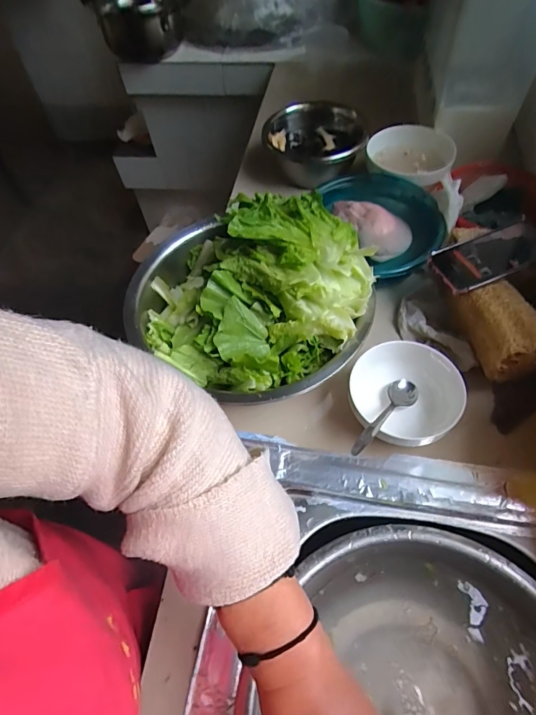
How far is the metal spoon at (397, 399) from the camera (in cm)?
48.4
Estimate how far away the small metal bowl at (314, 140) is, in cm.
79.7
